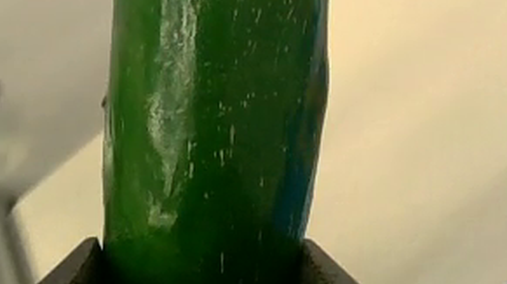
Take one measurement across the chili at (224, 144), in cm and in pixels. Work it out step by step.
Real size: about 4.0 cm
Edges: (105, 138), (317, 149)
Size in pixels = sqrt((317 - 105)^2 + (149 - 138)^2) = 212 px
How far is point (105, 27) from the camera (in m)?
0.689
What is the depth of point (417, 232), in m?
0.480
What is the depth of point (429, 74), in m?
0.539
